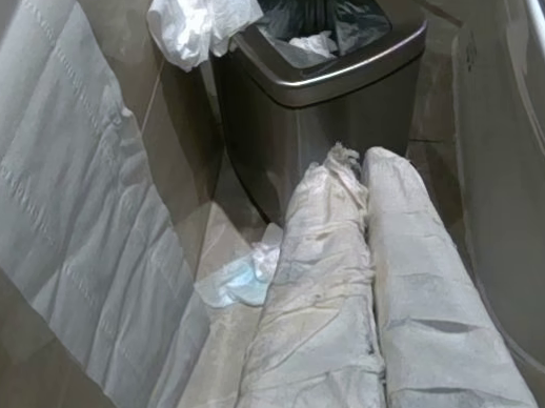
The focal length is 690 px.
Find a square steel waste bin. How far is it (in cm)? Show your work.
Position in the image: (298, 106)
Endpoints: (216, 84), (424, 46)
Span in pixels = √((424 − 216)² + (84 − 46)²) = 211 px
True span ≈ 21.5 cm
Distance from the camera = focal length × true span / span in pixels = 690 × 21.5 / 211 = 70.3 cm
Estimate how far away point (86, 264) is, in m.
0.27
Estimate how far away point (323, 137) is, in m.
0.68
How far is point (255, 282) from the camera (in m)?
0.83
